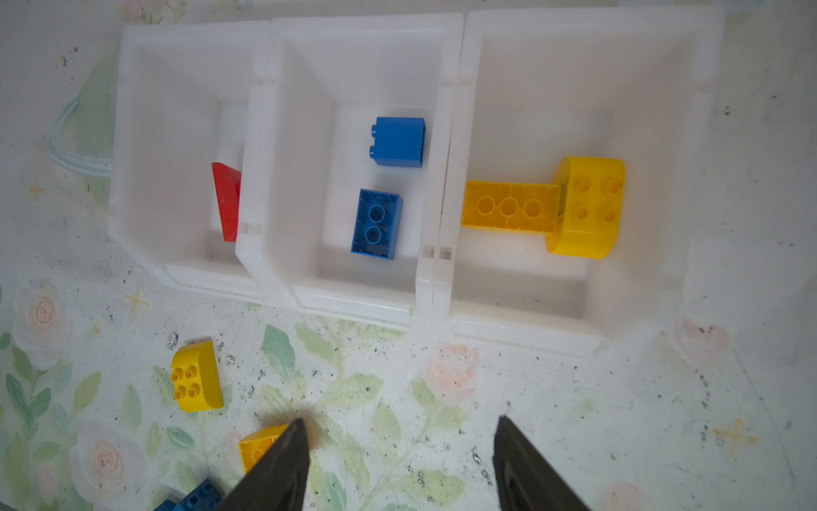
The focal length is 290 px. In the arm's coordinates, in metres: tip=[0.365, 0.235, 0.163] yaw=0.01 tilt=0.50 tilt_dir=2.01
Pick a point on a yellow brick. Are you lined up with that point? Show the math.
Yellow brick: at (194, 373)
Spot straight below the gripper: (438, 330)
Gap right in the picture ≈ -0.223 m
Gap up in the picture ≈ -0.042 m
Picture right, in the arm's axes = (cos(yaw), sin(yaw)) = (cos(0.01), sin(0.01)) = (1.000, 0.010)
Picture up, in the arm's axes = (-sin(yaw), cos(yaw)) = (-0.010, 1.000)
Move = gap right × picture right + gap up × picture up = -0.223 × (1.000, 0.010) + (-0.042) × (-0.010, 1.000) = (-0.223, -0.044) m
Target = tip + move = (0.365, 0.235) + (-0.223, -0.044) = (0.142, 0.191) m
Distance to move = √((-0.223)² + (-0.044)²) = 0.227 m
Lined up (within 0.02 m)? 0.227 ≥ 0.02, so no
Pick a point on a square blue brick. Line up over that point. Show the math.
Square blue brick: at (378, 206)
Spot straight below the gripper: (438, 330)
Gap right in the picture ≈ -0.044 m
Gap up in the picture ≈ 0.094 m
Picture right, in the arm's axes = (cos(yaw), sin(yaw)) = (cos(0.01), sin(0.01)) = (1.000, 0.010)
Picture up, in the arm's axes = (-sin(yaw), cos(yaw)) = (-0.010, 1.000)
Move = gap right × picture right + gap up × picture up = -0.044 × (1.000, 0.010) + 0.094 × (-0.010, 1.000) = (-0.045, 0.094) m
Target = tip + move = (0.365, 0.235) + (-0.045, 0.094) = (0.320, 0.329) m
Distance to move = √((-0.045)² + 0.094²) = 0.104 m
Lined up before the move (within 0.02 m)? 0.104 ≥ 0.02, so no
